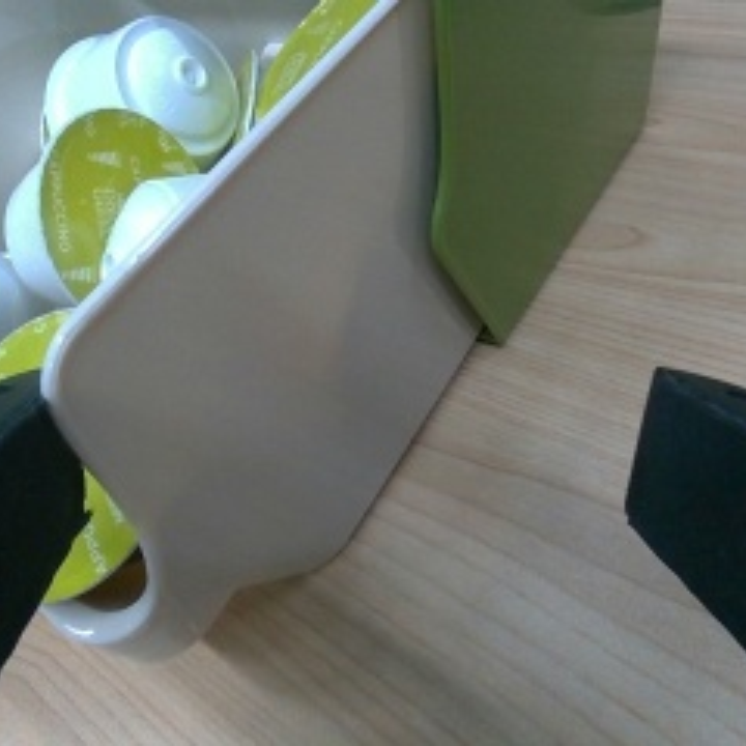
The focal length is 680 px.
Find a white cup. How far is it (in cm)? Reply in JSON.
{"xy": [150, 69], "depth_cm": 17.5}
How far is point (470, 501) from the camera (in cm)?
17.6
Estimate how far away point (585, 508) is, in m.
0.17
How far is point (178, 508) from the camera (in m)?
0.11
